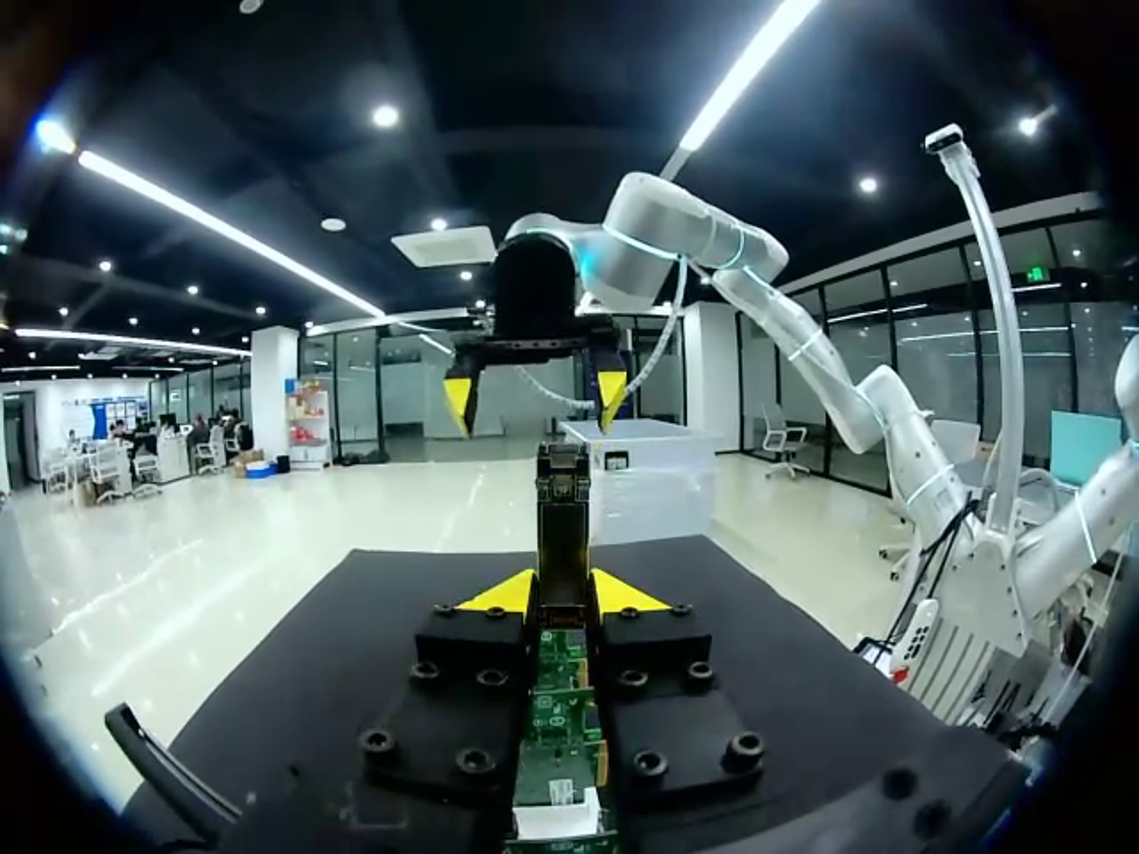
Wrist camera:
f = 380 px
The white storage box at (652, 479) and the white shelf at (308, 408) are 5360 millimeters apart.
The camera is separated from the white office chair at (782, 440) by 4243 millimeters.
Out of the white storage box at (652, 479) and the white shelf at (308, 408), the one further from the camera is the white shelf.
